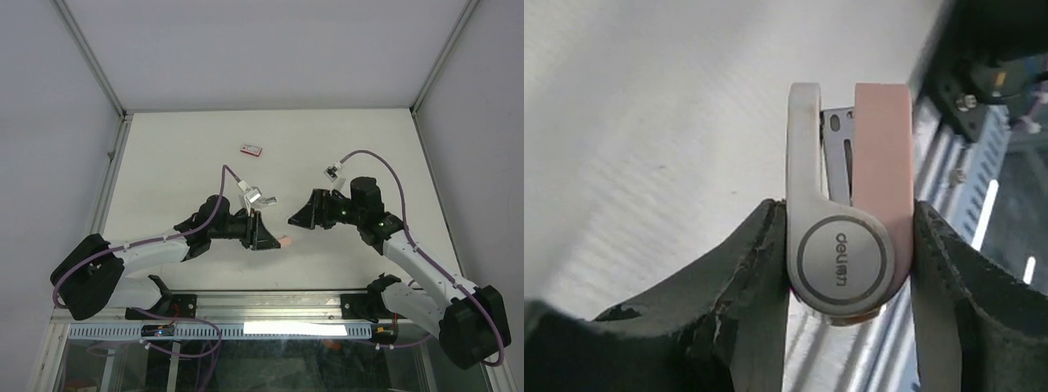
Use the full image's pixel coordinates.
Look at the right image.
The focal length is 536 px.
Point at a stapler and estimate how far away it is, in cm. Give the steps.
Pixel: (871, 154)
Endpoints: (850, 108), (850, 323)
Span in the image = 323 - 108 = 215 px
Real span ≈ 5.6 cm
Depth = focal length × real span / span in the image = 536 × 5.6 / 215 = 14.0 cm
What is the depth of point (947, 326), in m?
0.081
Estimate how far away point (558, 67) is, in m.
0.187
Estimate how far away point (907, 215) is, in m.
0.131
